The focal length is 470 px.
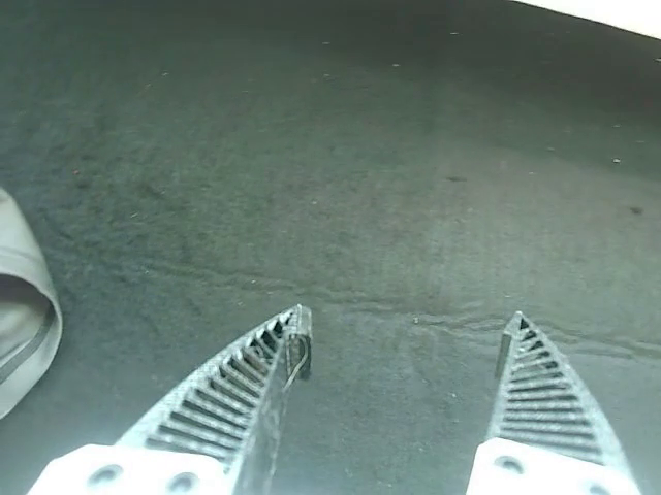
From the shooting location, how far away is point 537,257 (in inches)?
12.79

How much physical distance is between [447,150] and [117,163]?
23.0cm

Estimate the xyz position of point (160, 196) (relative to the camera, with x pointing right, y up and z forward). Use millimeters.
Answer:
(-106, 29, 304)

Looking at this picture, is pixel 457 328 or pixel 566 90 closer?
pixel 457 328

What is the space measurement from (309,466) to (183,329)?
0.105 meters

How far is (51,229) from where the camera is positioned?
0.287 metres

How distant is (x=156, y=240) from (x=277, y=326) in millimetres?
196

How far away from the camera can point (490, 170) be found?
345mm

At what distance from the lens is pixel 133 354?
0.878ft

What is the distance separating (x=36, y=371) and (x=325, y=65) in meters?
0.279

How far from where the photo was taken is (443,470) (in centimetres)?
26.7

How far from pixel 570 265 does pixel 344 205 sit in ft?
0.532

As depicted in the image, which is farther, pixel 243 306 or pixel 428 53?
pixel 428 53

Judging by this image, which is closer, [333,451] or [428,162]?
[333,451]

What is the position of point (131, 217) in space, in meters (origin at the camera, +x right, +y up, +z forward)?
(-0.122, 0.015, 0.296)

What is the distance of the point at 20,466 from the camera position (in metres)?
0.242

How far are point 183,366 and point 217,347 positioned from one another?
21 millimetres

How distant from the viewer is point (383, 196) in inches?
12.80

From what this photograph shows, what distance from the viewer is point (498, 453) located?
77mm

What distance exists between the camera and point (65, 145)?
308 millimetres

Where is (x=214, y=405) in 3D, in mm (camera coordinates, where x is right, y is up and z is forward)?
(-21, -32, 91)
